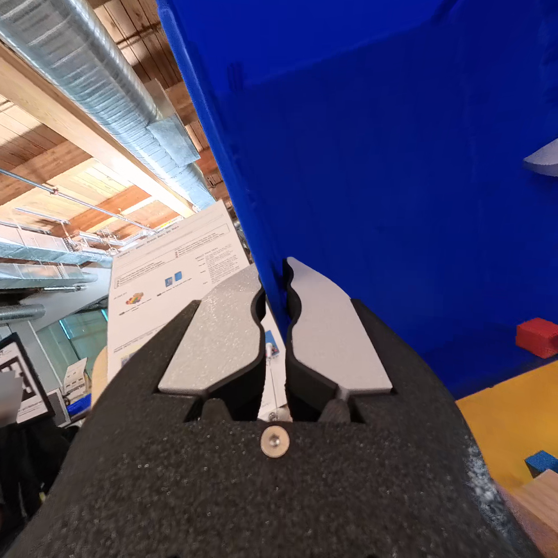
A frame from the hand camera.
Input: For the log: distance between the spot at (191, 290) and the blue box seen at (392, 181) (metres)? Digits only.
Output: 0.352
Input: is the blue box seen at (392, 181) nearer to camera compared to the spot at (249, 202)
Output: no
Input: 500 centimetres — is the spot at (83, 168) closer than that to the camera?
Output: yes
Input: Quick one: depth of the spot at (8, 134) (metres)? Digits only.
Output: 2.332
